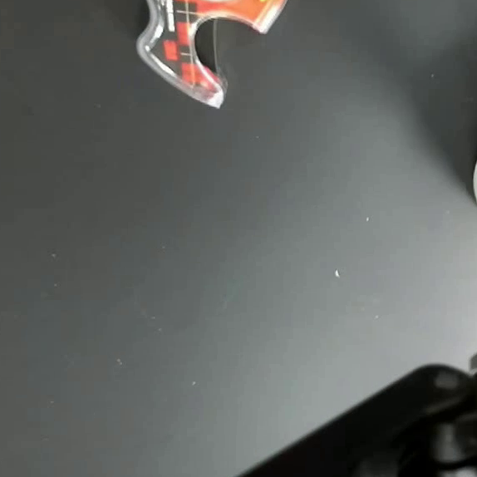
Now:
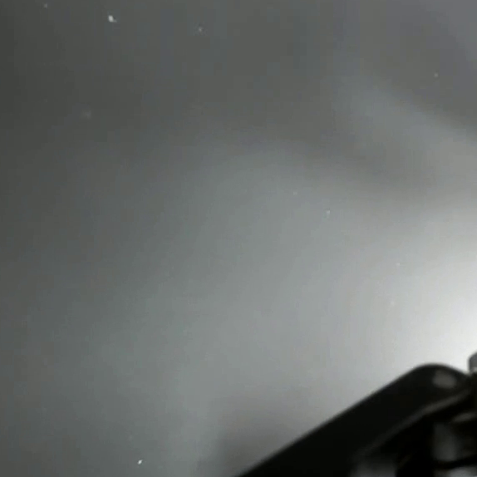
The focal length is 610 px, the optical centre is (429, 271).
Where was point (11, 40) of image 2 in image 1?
out of view
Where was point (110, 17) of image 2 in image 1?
out of view
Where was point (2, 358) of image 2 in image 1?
out of view
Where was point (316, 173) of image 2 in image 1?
out of view
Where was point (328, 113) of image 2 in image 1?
out of view
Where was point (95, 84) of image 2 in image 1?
out of view
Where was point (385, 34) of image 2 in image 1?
out of view
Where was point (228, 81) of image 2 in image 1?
out of view
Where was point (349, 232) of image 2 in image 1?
out of view
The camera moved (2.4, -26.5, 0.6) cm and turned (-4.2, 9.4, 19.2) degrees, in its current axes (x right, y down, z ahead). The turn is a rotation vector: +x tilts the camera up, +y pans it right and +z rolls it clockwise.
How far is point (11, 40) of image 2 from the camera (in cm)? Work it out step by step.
Match in image 1: out of view, so can't triangulate
Depth by eye ≈ 16.0 cm
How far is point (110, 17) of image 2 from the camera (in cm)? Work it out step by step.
Match in image 1: out of view, so can't triangulate
Depth by eye ≈ 16.8 cm
